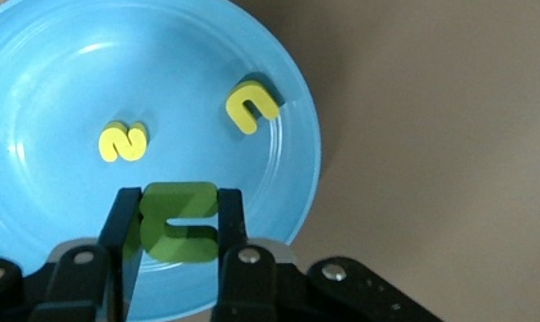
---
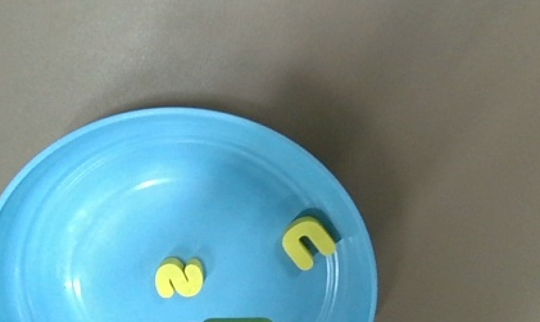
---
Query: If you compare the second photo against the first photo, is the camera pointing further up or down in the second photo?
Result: Up
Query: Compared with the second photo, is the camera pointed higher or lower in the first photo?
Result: Lower
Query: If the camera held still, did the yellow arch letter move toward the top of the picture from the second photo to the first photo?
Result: Yes
